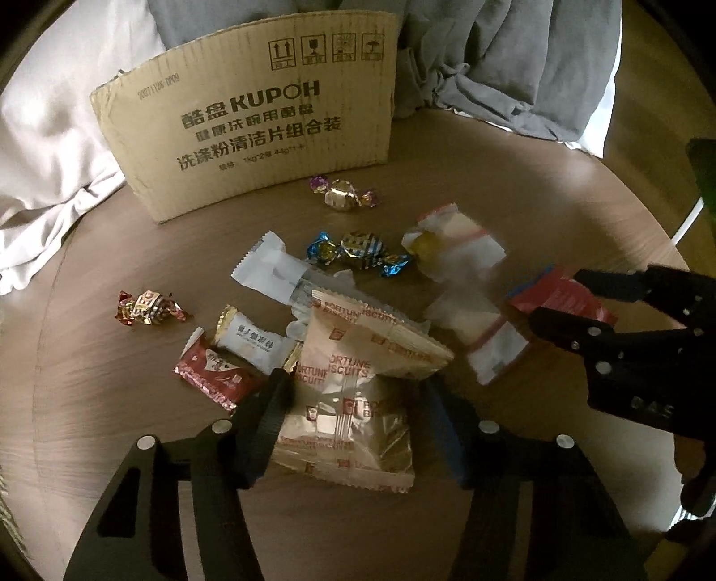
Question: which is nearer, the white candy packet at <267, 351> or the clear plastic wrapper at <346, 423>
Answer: The clear plastic wrapper.

